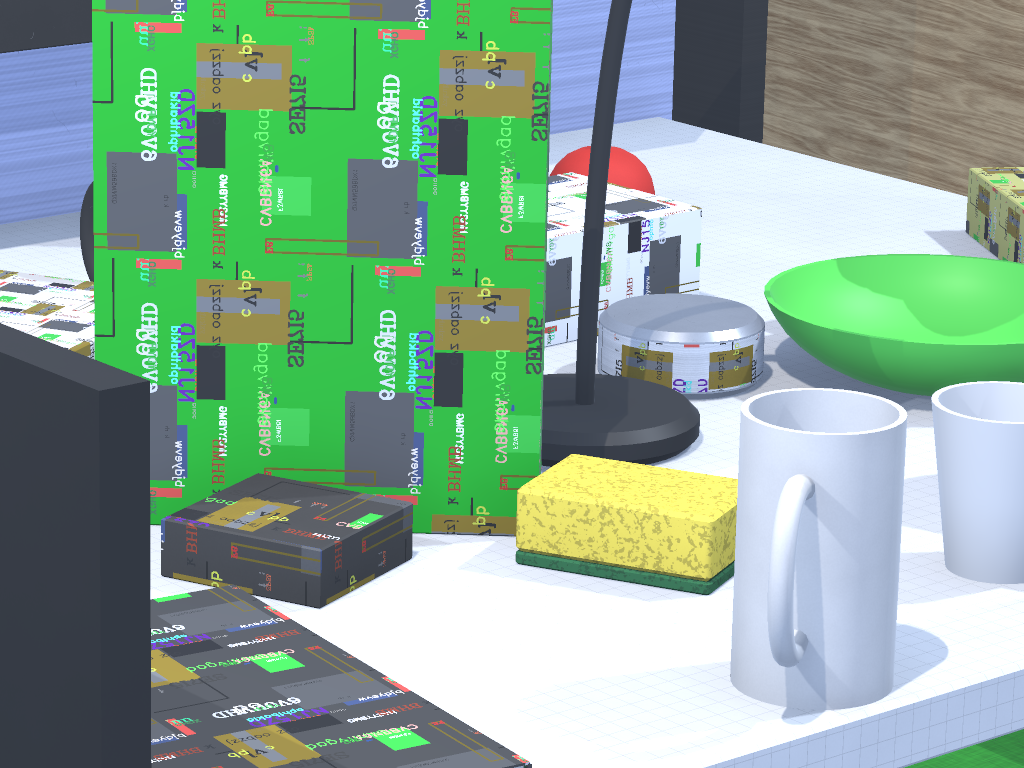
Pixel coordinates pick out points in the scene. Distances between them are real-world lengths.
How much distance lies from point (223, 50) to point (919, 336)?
20.62 inches

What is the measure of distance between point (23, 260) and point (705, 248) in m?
0.39

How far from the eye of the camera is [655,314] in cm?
200.2

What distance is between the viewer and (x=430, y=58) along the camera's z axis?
1702 mm

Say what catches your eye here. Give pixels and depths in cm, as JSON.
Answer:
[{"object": "mug", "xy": [817, 547], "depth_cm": 154.0}, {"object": "sponge", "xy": [629, 523], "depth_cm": 169.5}]

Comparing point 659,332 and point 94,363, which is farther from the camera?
point 659,332

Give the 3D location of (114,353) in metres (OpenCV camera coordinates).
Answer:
(-0.177, -0.014, 1.743)

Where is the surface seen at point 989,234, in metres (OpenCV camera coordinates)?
(0.279, -0.087, 2.286)

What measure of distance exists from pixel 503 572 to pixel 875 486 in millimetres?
231

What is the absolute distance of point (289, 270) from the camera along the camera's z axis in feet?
5.68

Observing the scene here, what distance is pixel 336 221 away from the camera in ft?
5.65

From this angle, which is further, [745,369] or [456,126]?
[745,369]

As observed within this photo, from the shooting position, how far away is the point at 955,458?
1.70m

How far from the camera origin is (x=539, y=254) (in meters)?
1.72

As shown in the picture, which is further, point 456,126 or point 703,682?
point 456,126

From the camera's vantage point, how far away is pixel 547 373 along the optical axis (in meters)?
2.02

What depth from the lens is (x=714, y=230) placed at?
2324 mm

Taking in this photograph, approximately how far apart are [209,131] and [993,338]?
0.54m
